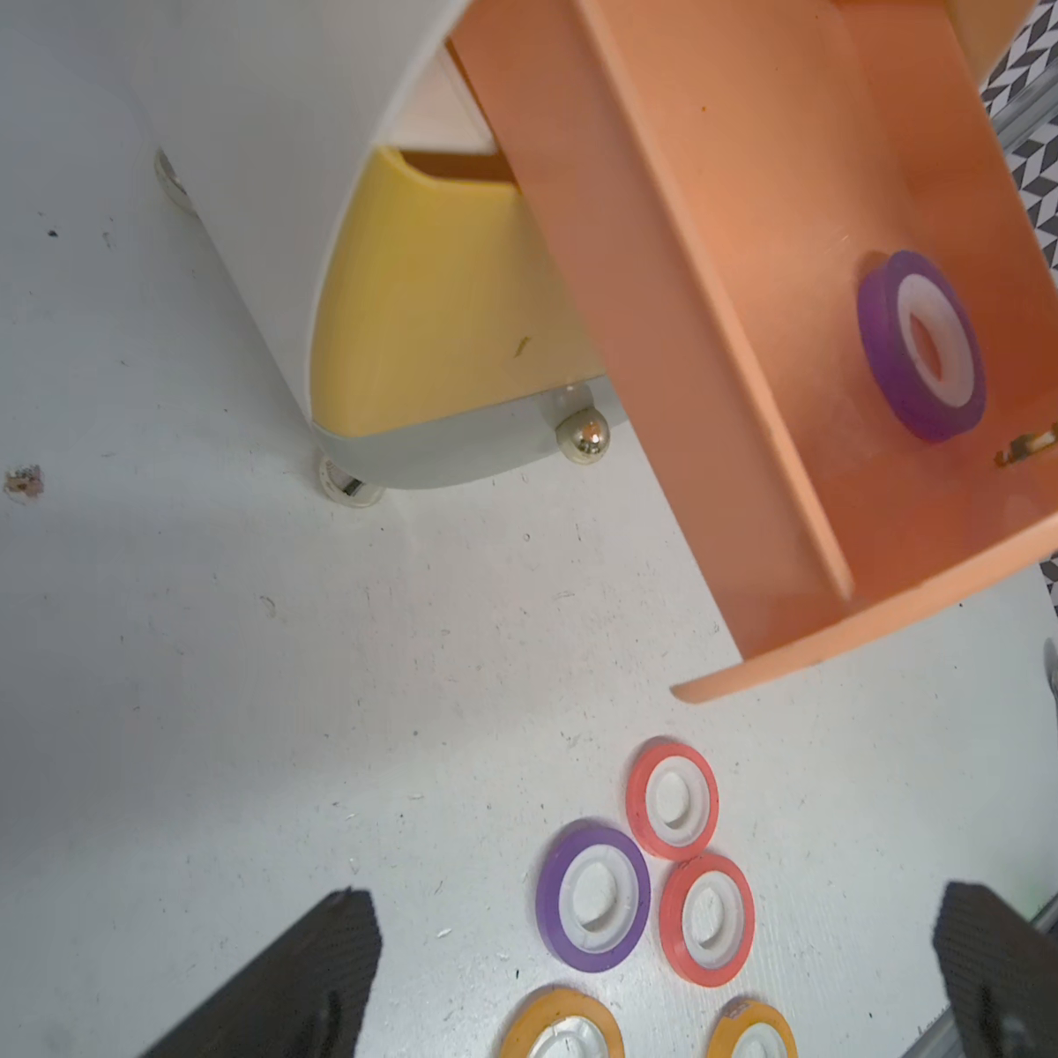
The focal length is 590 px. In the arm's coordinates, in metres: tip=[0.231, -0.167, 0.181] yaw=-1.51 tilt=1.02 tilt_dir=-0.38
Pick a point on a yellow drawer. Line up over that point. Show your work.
Yellow drawer: at (428, 302)
Spot straight below the gripper: (357, 857)
Error right in the image: about -0.039 m (measured parallel to the ground, though from here the point appears right of the landing spot)
Error up in the image: about 0.103 m
Image right, in the arm's axes = (cos(yaw), sin(yaw)) = (cos(-1.51), sin(-1.51)) = (0.061, -0.998)
Image up, in the arm's axes = (-sin(yaw), cos(yaw)) = (0.998, 0.061)
Move = error right * image right + error up * image up = -0.039 * (0.061, -0.998) + 0.103 * (0.998, 0.061) = (0.100, 0.045) m
Target = tip + move = (0.231, -0.167) + (0.100, 0.045) = (0.331, -0.122) m
Distance to move = sqrt(0.100^2 + 0.045^2) = 0.110 m
Lined up already (within 0.02 m)? 0.110 >= 0.02, so no
